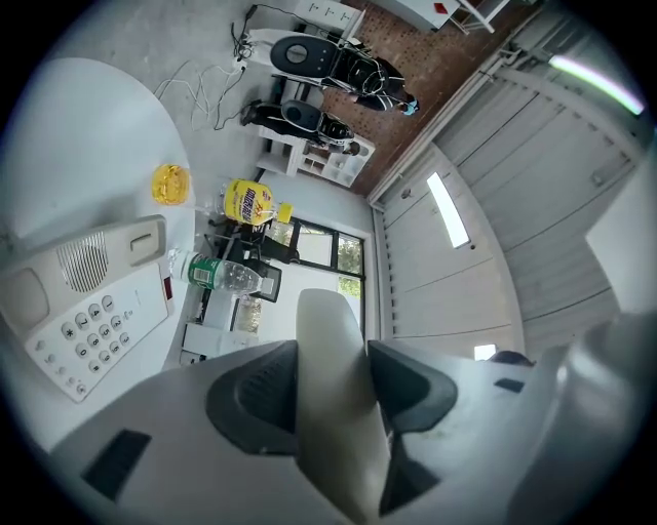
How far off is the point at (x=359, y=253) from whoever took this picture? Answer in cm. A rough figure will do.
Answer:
335
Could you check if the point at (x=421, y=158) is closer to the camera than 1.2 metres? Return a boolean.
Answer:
false
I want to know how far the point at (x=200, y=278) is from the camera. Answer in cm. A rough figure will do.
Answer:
23
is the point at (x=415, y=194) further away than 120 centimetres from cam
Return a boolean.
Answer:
true
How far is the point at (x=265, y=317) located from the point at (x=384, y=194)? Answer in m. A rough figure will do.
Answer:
3.79
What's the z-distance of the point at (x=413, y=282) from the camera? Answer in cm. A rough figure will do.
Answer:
227
